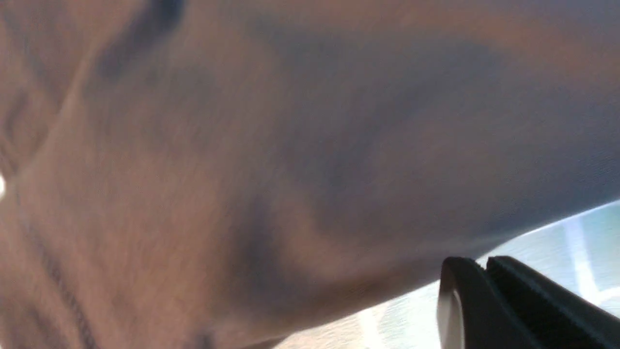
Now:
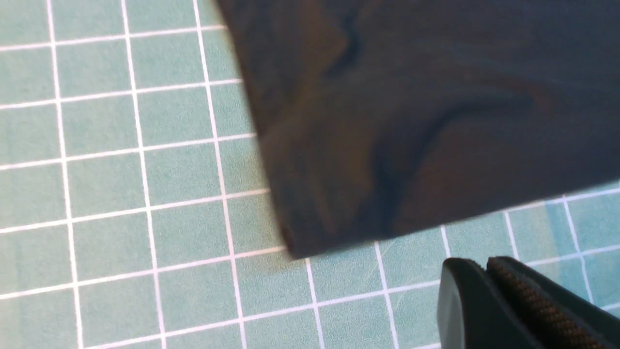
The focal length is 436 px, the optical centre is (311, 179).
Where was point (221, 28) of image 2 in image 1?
out of view
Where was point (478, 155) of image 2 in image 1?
[511, 141]
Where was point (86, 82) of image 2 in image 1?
out of view
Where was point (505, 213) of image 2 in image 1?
[550, 225]
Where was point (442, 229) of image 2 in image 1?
hidden
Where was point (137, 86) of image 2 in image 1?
out of view
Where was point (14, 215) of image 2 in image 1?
out of view
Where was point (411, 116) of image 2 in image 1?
[394, 86]
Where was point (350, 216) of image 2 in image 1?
[303, 277]
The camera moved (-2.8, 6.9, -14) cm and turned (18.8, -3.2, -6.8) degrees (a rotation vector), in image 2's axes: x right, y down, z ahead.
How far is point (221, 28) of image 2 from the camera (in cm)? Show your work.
Match in image 1: out of view, so can't triangulate
Depth by eye ≈ 30.8 cm
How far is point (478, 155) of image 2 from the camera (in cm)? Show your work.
Match in image 1: (511, 141)
Lens distortion: small
Without the rotation = (511, 141) rotated by (-18.8, 3.2, 6.8) degrees = (544, 315)
Disparity in y = 315 − 155 = 160 px
Pixels from centre = 315 − 179 = 136 px
Depth = (focal length × move down − pixels from centre × move ahead) ÷ disparity = (436 × 6.9 − 136 × (-14)) ÷ 160 = (3008.4 − (-1904)) ÷ 160 = 4912.4 ÷ 160 = 30.7 cm
